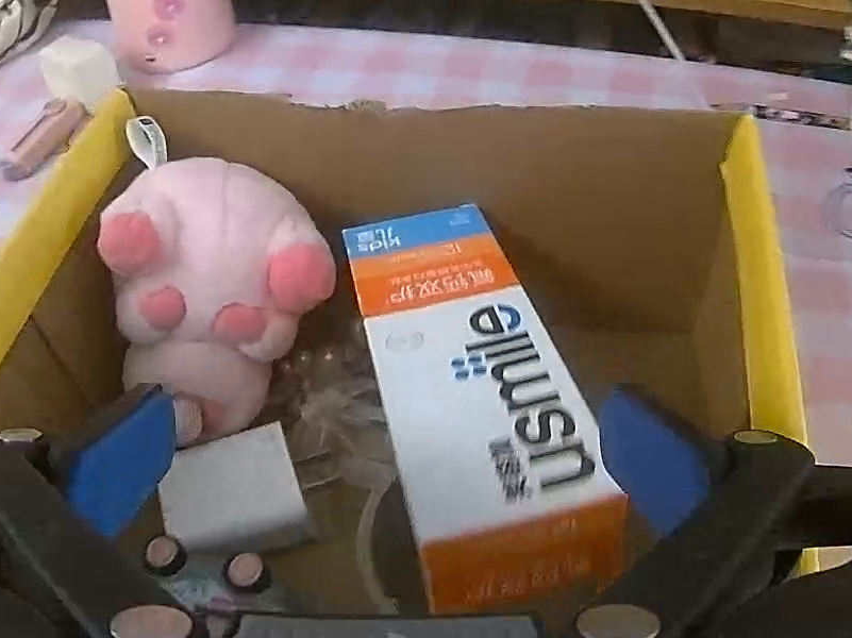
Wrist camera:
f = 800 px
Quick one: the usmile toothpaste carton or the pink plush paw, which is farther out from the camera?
The pink plush paw
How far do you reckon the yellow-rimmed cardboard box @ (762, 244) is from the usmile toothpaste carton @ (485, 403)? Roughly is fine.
0.09 metres
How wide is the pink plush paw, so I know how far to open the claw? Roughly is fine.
0.10 metres
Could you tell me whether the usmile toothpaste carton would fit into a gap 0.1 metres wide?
Yes
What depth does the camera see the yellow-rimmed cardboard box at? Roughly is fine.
0.22 metres
